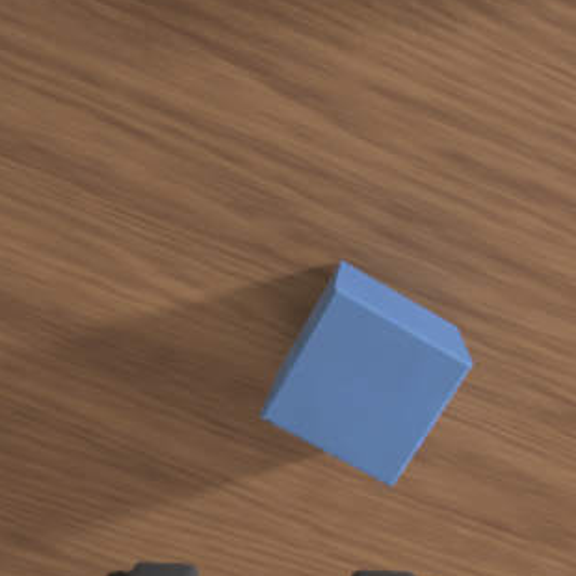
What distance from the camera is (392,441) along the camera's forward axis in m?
0.186

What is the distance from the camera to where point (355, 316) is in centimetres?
18.1

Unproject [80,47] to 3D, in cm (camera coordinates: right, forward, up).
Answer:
(-5.6, 21.7, 6.5)

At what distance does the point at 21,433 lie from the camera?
0.793ft

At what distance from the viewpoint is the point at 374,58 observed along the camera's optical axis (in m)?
0.208

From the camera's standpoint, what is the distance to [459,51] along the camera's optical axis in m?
0.205

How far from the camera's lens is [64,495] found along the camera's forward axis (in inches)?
9.63

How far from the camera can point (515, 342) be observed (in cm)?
21.8

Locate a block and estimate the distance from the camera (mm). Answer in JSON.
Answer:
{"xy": [366, 376], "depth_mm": 183}

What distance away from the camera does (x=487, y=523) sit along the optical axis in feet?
0.756
